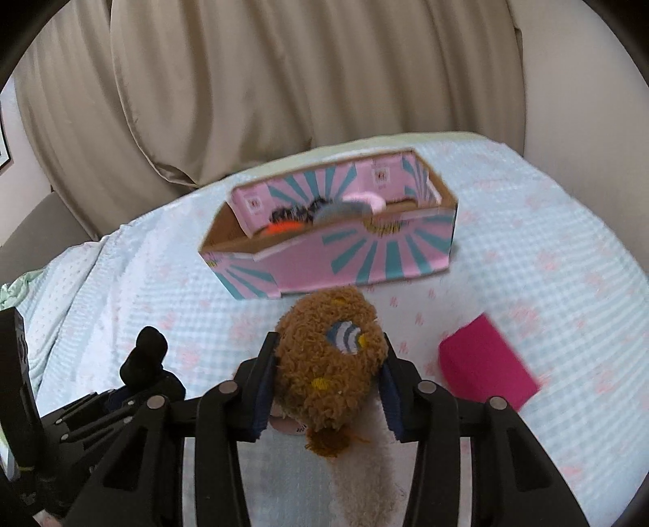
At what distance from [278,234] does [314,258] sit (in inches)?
2.01

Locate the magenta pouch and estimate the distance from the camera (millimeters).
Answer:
[487,367], 171 millimeters

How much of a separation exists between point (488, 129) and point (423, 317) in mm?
792

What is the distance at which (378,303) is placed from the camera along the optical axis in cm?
29.6

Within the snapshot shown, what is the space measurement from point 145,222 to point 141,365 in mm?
840

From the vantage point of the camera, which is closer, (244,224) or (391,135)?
(244,224)

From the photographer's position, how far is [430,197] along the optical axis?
300mm

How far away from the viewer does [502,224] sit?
12.48 inches

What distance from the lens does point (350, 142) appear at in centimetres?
69.9

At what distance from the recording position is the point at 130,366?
129 mm

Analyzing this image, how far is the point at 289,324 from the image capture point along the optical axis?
10.3cm

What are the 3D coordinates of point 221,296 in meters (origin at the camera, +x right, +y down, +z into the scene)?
(-0.164, 0.032, 0.369)

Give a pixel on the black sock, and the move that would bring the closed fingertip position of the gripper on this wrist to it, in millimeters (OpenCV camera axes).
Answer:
(143,360), offset (-135, 26, 10)

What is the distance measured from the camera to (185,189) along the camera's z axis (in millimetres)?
801

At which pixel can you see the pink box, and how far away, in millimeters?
(336, 243), 268 millimeters

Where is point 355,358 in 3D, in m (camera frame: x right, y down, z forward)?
(0.012, 0.032, 0.092)

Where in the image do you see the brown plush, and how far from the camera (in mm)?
[330, 369], 87 mm

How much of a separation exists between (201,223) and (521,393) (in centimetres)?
67.4

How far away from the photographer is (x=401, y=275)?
300mm

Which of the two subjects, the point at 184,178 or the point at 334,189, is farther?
the point at 184,178

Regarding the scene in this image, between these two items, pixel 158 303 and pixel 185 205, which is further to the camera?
pixel 185 205
